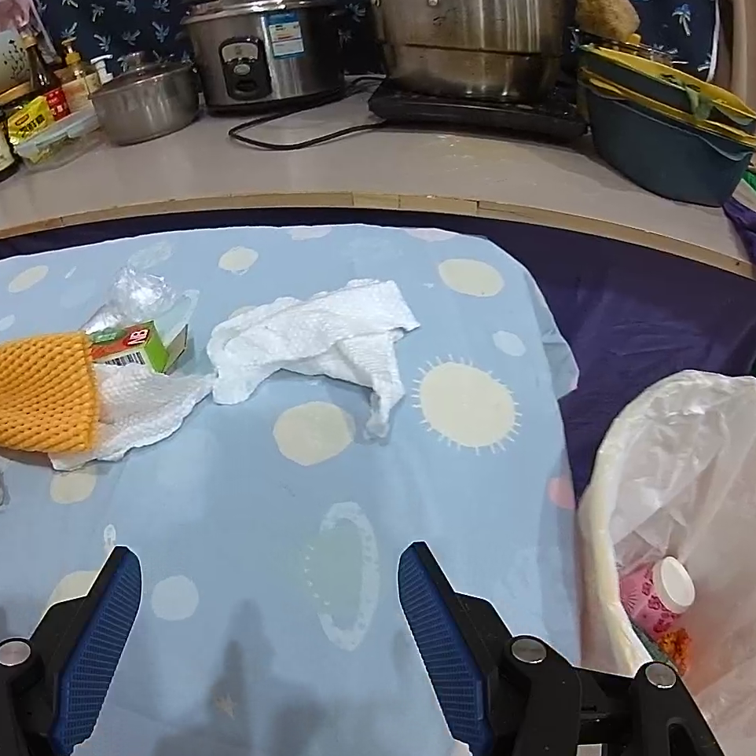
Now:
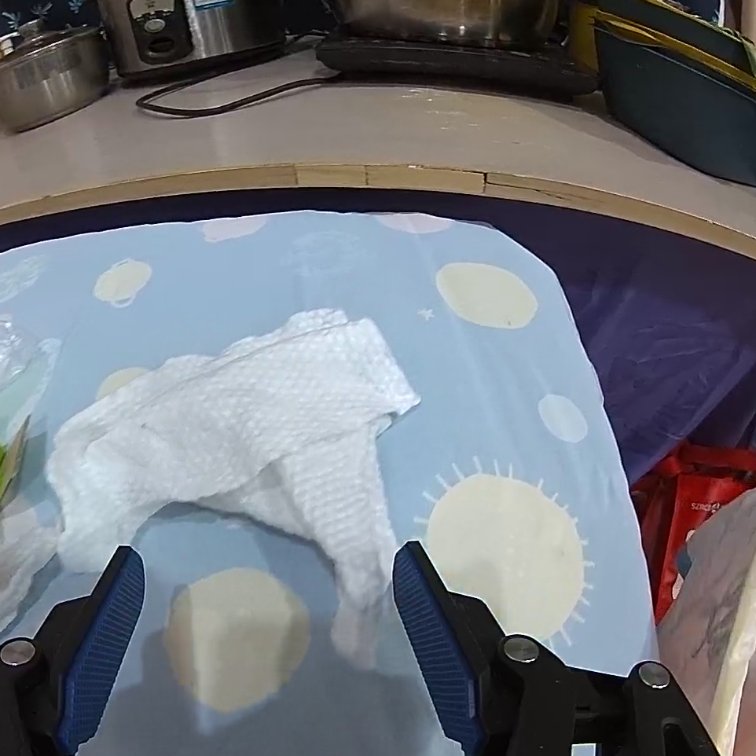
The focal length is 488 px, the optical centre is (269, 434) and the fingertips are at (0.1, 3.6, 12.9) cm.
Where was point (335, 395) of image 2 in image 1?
[372, 316]
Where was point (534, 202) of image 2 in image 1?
[511, 221]
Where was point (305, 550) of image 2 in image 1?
[352, 387]
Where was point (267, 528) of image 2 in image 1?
[333, 380]
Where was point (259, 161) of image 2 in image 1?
[325, 188]
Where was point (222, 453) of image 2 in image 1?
[311, 340]
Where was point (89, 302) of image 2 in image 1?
[216, 270]
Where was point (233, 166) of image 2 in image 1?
[307, 191]
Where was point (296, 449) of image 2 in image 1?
[351, 336]
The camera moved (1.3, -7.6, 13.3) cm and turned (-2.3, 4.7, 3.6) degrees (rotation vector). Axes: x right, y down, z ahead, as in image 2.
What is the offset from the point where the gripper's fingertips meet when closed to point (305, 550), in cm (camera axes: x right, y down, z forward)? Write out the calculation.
Same point in image 1: (352, 387)
Lens distortion: small
Without the rotation = (352, 387) rotated by (2.3, -4.7, -3.6) degrees = (308, 364)
Parallax in y = 364 - 550 = -186 px
Pixels from centre = 364 - 434 = -70 px
Depth = (focal length × move down - pixels from centre × move ahead) / parallax = (488 × (-7.6) - (-70) × 13.3) / (-186) = (-3708.8 - (-931)) / (-186) = -2777.8 / (-186) = 14.9 cm
Right of the camera = (x - centre x) × depth / focal length = (305 - 269) × 14.9 / 488 = 1.1 cm
Down from the camera = (y - centre y) × depth / focal length = (550 - 434) × 14.9 / 488 = 3.5 cm
From the fingertips = (right, down, depth) - fingertips = (1.1, 3.5, 14.9) - (0.1, 3.6, 12.9) = (1.0, -0.1, 2.0) cm
Between the fingers? no
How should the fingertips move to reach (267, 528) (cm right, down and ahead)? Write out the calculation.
Same point in image 1: (333, 380)
Lens distortion: small
Without the rotation = (333, 380) rotated by (2.3, -4.7, -3.6) degrees = (289, 358)
Parallax in y = 358 - 528 = -170 px
Pixels from centre = 358 - 434 = -76 px
Depth = (focal length × move down - pixels from centre × move ahead) / parallax = (488 × (-7.6) - (-76) × 13.3) / (-170) = (-3708.8 - (-1010.8)) / (-170) = -2698 / (-170) = 15.9 cm
Right of the camera = (x - centre x) × depth / focal length = (267 - 269) × 15.9 / 488 = -0.1 cm
Down from the camera = (y - centre y) × depth / focal length = (528 - 434) × 15.9 / 488 = 3.1 cm
From the fingertips = (right, down, depth) - fingertips = (-0.1, 3.1, 15.9) - (0.1, 3.6, 12.9) = (-0.2, -0.5, 3.0) cm
Between the fingers? no
